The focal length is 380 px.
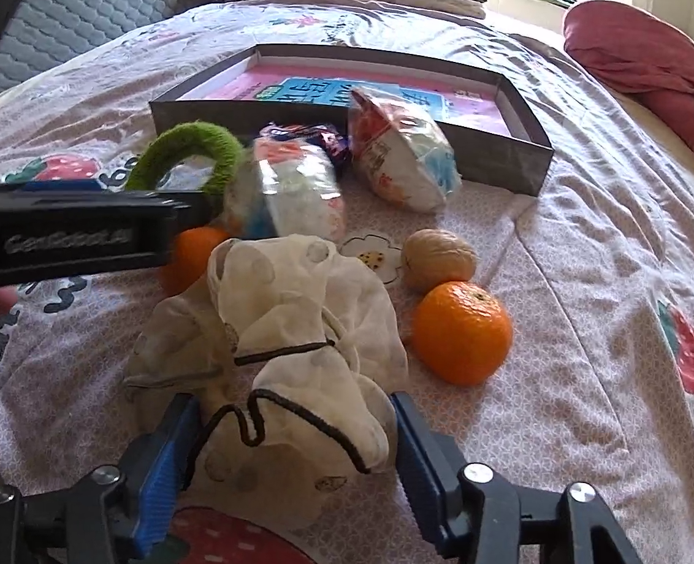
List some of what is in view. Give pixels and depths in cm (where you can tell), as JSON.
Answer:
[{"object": "walnut", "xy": [438, 260], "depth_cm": 15.1}, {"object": "black cord", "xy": [297, 349]}]

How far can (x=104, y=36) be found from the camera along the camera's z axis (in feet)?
2.19

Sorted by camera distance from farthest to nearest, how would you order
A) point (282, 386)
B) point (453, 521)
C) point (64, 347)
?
point (64, 347) > point (282, 386) > point (453, 521)

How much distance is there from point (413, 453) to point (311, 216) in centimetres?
9.0

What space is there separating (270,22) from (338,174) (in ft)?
2.00

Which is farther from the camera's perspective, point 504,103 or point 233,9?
point 233,9

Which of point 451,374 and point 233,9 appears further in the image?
point 233,9

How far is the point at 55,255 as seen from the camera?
2.79 inches

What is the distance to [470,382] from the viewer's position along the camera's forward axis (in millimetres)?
133

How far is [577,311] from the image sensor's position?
16.2 cm

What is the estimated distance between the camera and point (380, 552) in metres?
0.10

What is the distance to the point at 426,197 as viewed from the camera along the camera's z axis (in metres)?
0.18

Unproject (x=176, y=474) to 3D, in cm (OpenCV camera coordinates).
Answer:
(-4.3, 5.0, 8.2)

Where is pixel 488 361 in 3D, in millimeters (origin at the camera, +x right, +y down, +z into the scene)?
(52, 28, 128)

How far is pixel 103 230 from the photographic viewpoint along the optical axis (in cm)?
8.1

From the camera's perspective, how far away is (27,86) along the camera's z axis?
0.44 metres

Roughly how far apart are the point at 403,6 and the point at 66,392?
1.02 m

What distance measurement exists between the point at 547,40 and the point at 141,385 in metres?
1.28
